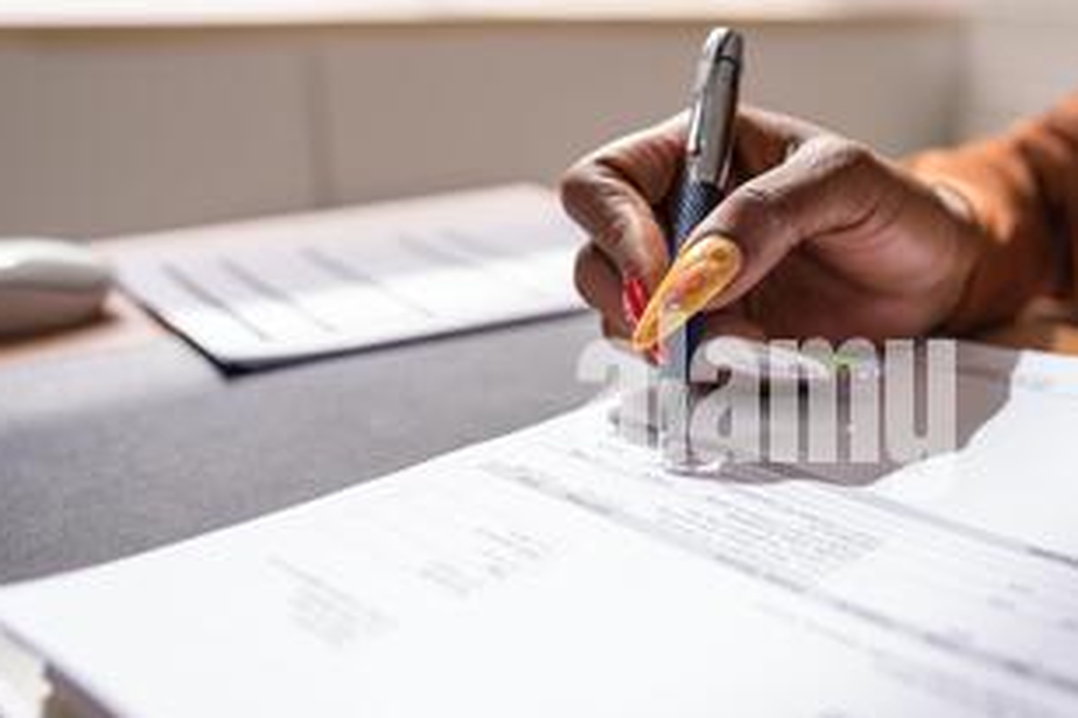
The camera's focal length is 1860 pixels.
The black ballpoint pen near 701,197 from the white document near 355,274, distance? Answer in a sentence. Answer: The segment joining the black ballpoint pen near 701,197 and the white document near 355,274 has a length of 23.1 cm.
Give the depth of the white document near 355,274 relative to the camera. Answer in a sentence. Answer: The white document near 355,274 is at a depth of 81.7 cm.
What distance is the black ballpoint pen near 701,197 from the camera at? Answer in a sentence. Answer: The distance from the camera to the black ballpoint pen near 701,197 is 64.8 cm.
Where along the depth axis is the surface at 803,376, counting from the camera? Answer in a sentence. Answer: In camera coordinates, the surface at 803,376 has a depth of 64.8 cm.
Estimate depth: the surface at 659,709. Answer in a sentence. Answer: The camera sees the surface at 659,709 at a depth of 45.3 cm.
